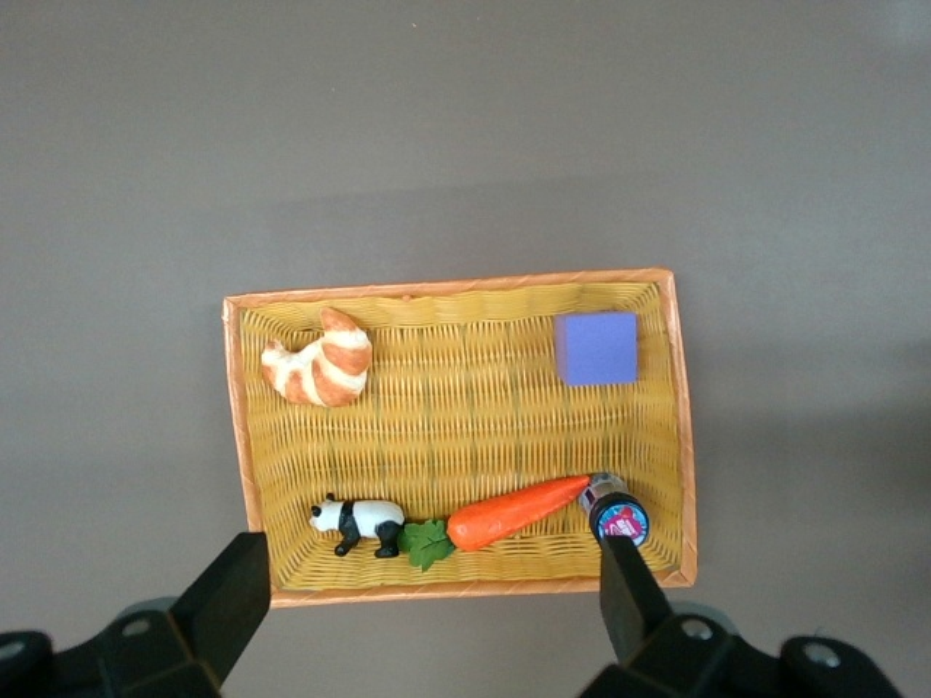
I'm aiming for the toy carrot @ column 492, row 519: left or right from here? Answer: right
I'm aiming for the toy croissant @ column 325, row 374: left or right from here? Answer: left
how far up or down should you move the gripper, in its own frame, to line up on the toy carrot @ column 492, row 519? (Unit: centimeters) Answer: 12.4 down
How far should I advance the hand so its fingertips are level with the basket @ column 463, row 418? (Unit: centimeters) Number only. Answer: 38.9
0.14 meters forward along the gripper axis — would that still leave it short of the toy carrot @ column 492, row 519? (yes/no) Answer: Yes.
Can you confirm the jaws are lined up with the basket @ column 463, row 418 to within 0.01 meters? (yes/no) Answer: No.
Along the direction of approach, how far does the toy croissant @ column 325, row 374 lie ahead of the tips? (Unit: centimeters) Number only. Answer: 34.4
